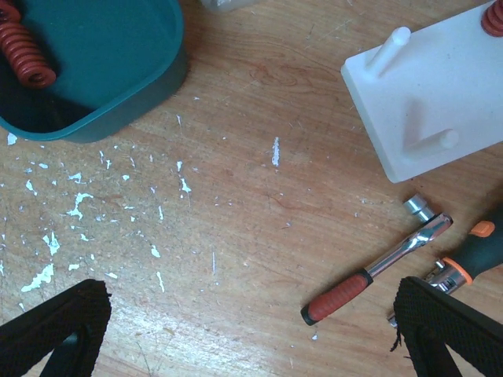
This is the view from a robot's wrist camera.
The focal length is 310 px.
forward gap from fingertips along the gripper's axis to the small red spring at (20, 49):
21.7 centimetres
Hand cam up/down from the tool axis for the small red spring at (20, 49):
up
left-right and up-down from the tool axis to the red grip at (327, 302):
right by 6.2 centimetres; down by 12.8 centimetres
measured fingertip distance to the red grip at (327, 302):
18.2 centimetres
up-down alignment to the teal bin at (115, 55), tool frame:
up by 5.4 centimetres
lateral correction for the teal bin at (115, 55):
left
